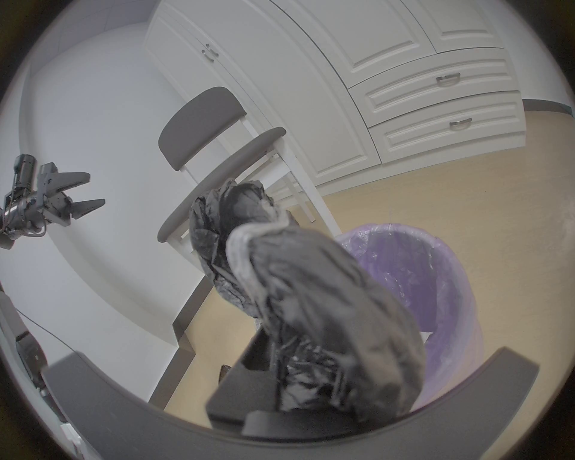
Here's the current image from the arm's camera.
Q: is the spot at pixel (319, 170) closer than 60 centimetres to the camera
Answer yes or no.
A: no
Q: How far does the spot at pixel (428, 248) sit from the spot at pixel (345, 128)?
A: 0.653 metres
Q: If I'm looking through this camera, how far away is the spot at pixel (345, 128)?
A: 0.589 metres
